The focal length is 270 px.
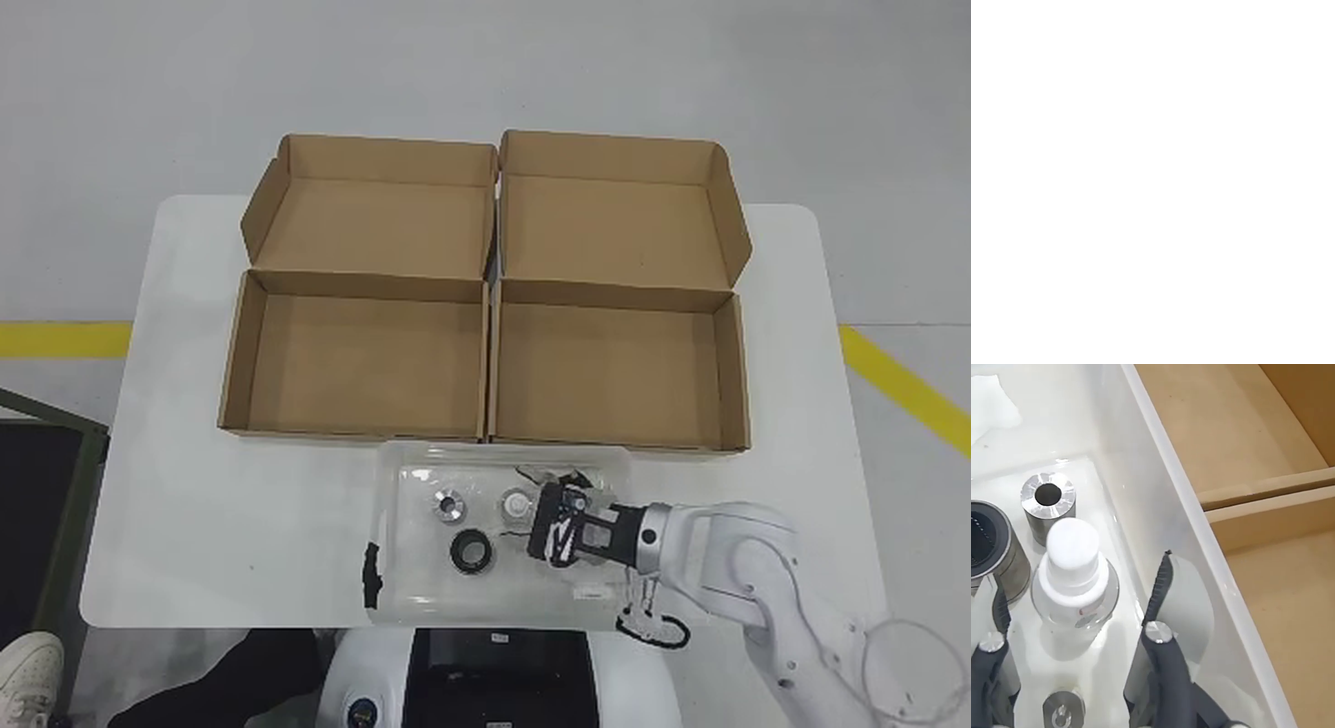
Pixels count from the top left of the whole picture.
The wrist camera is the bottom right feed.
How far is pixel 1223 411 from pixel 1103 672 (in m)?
0.285

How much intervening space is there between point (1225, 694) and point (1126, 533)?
0.137 m

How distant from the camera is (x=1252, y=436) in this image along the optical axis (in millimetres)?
301

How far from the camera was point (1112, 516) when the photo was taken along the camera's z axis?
0.760 feet

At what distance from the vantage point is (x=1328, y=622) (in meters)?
0.237

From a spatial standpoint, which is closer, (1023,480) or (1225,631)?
(1225,631)

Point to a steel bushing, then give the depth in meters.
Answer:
(1047, 507), 0.168 meters

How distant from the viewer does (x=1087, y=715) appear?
0.549ft

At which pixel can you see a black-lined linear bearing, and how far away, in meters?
(974, 550), 0.166 meters

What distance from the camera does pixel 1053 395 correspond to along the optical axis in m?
0.187

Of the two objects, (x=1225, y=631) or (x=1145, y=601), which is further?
(x=1145, y=601)

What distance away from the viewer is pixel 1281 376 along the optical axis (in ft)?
1.089

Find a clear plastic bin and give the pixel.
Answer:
(1170,457)

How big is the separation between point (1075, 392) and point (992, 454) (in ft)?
0.280

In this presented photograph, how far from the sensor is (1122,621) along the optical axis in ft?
0.654

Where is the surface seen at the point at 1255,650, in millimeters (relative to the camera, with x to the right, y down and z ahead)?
(41, 42, 114)

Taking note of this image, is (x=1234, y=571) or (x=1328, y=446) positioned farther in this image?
(x=1328, y=446)

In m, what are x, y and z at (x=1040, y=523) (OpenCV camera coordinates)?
(-0.076, -0.016, 0.170)

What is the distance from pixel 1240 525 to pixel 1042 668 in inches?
6.64

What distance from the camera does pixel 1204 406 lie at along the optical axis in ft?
1.003
